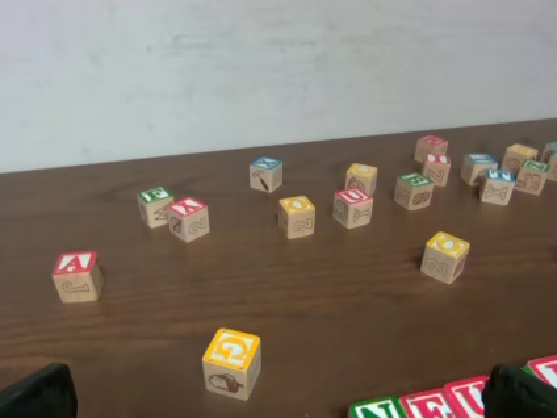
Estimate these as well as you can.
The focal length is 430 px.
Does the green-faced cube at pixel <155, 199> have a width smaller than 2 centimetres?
No.
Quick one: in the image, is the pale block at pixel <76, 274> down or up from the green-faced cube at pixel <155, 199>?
down
